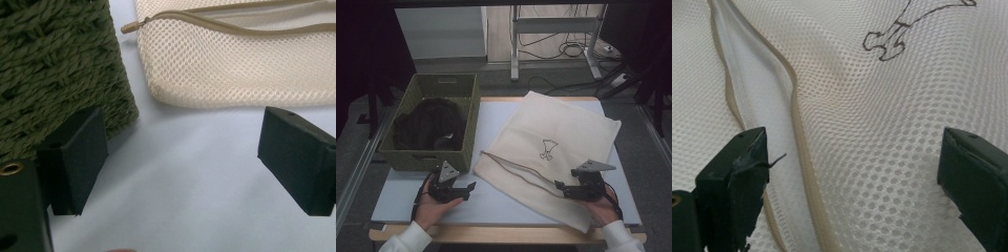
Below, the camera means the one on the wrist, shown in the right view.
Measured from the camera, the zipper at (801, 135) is 15 cm away.
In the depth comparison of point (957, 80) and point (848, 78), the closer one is point (957, 80).
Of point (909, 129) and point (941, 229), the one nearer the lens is point (941, 229).
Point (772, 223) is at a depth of 13 cm.
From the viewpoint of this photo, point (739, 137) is 9 cm away.
